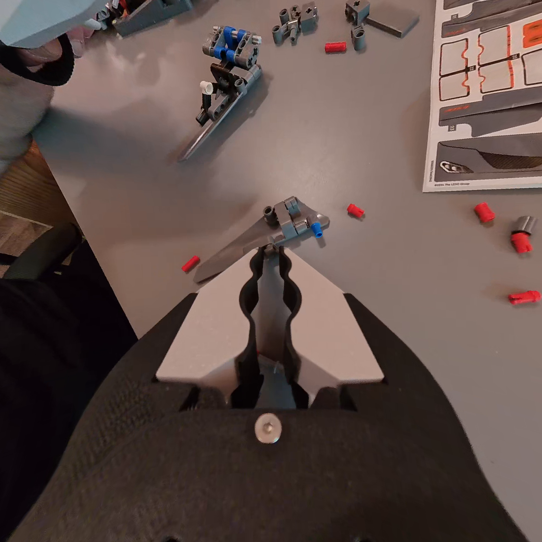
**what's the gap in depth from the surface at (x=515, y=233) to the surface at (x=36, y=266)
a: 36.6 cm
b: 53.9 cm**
a

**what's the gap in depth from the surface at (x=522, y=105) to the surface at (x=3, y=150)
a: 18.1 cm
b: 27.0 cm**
a

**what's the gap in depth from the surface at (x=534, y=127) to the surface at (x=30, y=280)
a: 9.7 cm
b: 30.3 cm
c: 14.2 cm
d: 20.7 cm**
d

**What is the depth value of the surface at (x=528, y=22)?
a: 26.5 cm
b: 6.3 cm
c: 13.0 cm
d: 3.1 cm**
c

